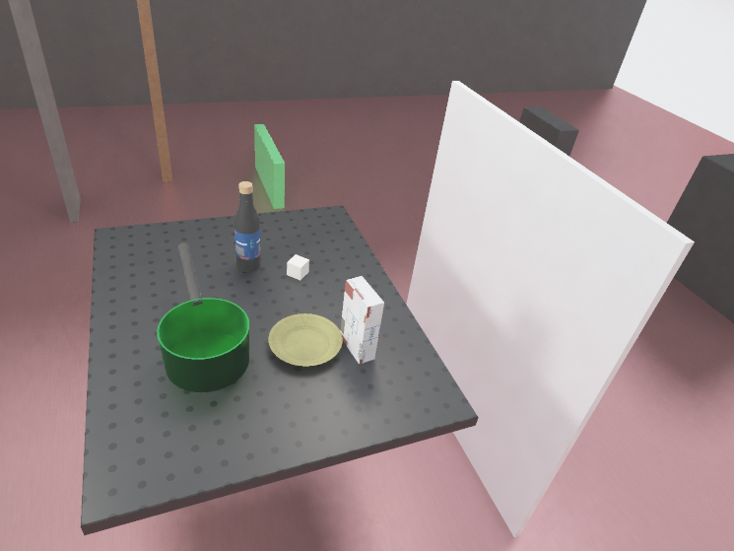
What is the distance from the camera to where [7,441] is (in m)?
1.59

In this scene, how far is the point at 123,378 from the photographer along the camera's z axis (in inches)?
39.11

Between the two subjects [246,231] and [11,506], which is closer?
[246,231]

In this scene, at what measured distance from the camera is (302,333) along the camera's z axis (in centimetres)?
113.7

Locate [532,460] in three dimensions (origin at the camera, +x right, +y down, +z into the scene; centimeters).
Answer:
(44.6, 50.0, 138.6)

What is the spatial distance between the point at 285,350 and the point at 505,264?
25.34 inches

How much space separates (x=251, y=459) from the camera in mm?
889

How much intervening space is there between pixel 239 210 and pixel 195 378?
0.42m

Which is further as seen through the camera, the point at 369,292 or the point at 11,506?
the point at 11,506

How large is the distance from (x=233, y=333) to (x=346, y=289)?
26.4 cm

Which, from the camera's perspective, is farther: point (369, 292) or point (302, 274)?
point (302, 274)

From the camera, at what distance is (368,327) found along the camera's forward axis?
1.03 m

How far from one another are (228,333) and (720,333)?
7.692 ft

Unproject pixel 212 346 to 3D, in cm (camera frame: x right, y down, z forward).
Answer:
(-32.4, 14.9, 107.9)

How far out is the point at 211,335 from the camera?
1.10m

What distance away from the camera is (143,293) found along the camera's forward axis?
1190 mm

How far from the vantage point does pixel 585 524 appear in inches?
62.19
